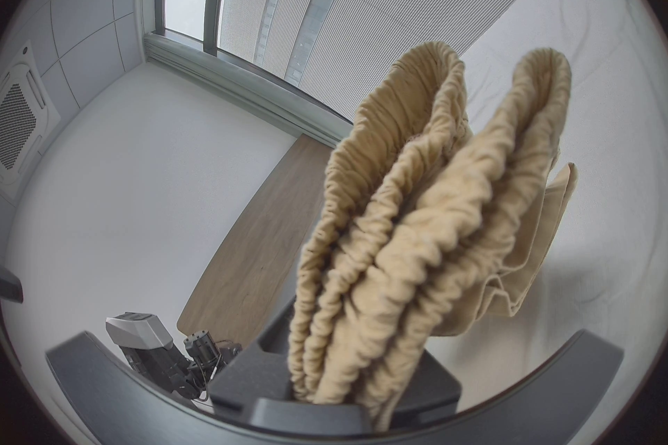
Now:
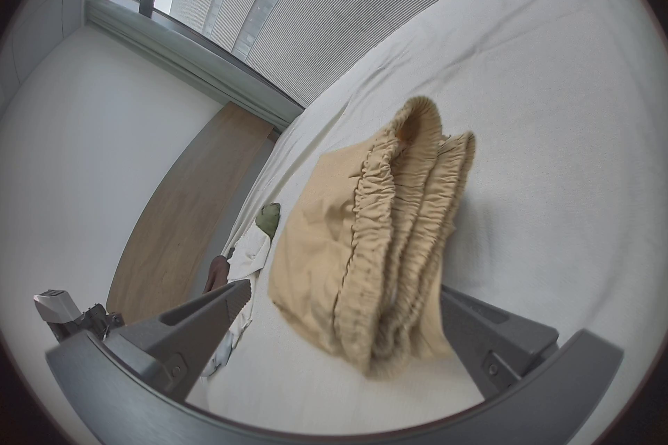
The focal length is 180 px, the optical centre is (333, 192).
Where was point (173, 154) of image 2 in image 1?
[254, 183]
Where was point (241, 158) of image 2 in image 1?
[319, 187]
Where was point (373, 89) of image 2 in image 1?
[472, 121]
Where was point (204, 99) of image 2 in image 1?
[277, 132]
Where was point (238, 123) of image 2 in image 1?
[313, 154]
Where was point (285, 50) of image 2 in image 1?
[354, 84]
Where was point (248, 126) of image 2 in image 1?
[322, 156]
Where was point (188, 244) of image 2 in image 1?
[271, 268]
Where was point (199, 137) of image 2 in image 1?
[279, 167]
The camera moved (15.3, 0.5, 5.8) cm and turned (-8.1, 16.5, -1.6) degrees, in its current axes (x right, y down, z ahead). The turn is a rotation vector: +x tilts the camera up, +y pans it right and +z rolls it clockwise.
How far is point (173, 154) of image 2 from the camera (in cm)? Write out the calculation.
In image 1: (254, 183)
Lens distortion: too large to triangulate
Estimated depth ≈ 85.2 cm
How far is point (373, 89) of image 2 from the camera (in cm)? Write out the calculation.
In image 1: (472, 121)
Lens distortion: too large to triangulate
Estimated depth ≈ 37.3 cm
